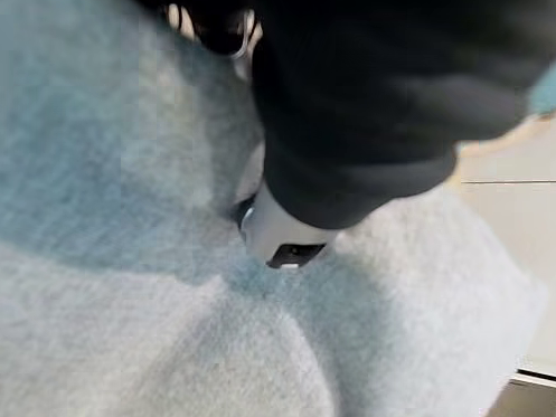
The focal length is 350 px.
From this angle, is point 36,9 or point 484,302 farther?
point 484,302

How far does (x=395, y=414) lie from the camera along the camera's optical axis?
0.127m

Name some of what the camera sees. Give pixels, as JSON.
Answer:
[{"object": "cushion", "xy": [106, 312]}]

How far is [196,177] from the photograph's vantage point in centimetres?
11.1

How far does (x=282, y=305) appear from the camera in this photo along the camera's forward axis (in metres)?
0.118

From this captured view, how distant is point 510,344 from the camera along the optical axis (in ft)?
0.522

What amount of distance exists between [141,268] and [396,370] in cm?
9.4

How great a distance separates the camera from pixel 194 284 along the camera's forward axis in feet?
0.374

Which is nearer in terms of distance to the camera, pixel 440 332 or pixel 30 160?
pixel 30 160

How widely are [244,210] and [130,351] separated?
58 mm

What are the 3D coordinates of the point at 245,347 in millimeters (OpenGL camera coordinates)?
(-11, -45, -111)

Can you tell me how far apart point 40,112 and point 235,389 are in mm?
98

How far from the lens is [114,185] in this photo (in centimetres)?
10.3

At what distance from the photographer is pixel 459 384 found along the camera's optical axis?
144 mm

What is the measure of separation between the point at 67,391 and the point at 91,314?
24 mm

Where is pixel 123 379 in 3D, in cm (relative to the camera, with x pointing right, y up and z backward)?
(-4.9, -5.5, -10.8)

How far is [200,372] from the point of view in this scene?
0.109 m
